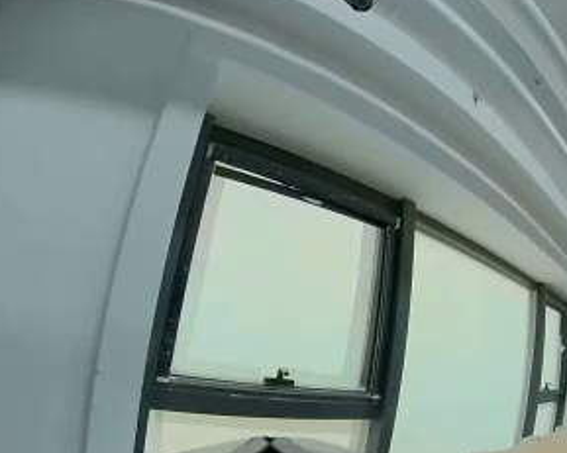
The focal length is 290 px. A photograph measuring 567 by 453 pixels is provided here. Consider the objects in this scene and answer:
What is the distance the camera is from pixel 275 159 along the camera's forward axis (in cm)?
112.3

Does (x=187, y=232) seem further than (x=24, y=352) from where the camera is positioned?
Yes

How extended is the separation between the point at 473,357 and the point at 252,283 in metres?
1.376

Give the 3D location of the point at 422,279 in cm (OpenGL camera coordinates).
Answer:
(67.8, -23.6, -135.4)

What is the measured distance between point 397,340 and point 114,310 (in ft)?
3.415

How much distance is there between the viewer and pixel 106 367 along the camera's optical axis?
1.495 feet

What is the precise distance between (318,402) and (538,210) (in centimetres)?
167.3

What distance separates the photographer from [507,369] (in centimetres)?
157.3

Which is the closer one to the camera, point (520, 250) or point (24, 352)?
point (24, 352)

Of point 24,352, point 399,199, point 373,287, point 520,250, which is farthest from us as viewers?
point 520,250

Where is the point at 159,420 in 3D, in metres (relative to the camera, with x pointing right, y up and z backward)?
(-0.385, -0.586, -0.735)

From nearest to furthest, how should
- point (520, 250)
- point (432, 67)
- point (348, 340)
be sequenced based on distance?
1. point (432, 67)
2. point (348, 340)
3. point (520, 250)

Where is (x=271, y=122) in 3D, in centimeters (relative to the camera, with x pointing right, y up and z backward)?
(-3.8, 35.5, -101.6)

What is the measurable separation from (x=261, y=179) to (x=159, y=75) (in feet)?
1.617

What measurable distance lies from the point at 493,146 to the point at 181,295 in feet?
4.636

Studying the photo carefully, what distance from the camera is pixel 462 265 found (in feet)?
5.040

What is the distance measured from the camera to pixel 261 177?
3.535 ft

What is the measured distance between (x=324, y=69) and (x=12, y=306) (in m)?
1.063

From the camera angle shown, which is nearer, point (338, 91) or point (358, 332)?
point (338, 91)

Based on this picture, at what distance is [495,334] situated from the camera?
1570 millimetres

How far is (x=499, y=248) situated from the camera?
157.3 centimetres

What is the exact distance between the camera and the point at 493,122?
1.061 meters

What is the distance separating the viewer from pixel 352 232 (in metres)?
1.252
